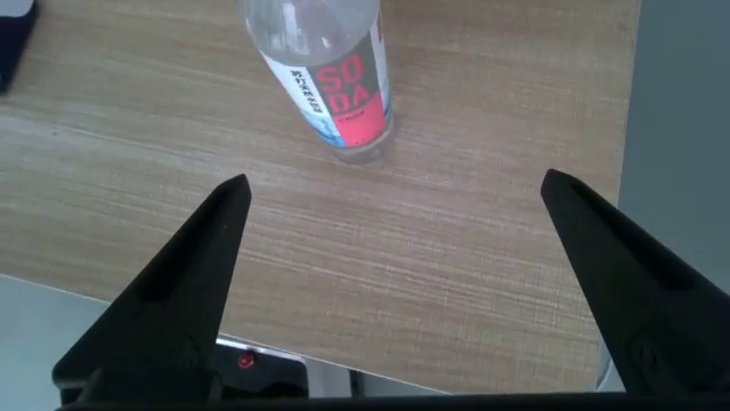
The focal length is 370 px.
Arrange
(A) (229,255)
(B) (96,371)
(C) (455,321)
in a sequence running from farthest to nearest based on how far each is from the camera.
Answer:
(C) (455,321) > (A) (229,255) > (B) (96,371)

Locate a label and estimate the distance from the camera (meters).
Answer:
[343, 97], 0.188 meters

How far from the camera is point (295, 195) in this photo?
0.30 m

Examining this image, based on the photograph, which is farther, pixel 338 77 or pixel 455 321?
pixel 455 321

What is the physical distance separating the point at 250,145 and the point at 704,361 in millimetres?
308

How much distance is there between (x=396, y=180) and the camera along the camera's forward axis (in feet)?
0.98

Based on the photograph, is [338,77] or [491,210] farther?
[491,210]

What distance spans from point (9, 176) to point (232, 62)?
0.23 m

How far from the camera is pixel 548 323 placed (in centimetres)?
27.5

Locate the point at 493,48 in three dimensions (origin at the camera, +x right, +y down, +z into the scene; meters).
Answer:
(0.109, -0.133, 0.315)

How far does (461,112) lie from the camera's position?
30.7cm

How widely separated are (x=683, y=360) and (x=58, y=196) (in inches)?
16.46

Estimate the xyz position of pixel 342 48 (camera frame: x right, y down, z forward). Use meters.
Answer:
(-0.009, -0.066, 0.157)

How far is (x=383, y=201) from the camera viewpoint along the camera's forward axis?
29.8cm

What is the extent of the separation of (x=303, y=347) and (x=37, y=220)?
0.26m

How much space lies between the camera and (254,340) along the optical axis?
0.29 metres

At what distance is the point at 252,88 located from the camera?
0.33 metres

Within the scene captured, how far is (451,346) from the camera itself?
276 mm
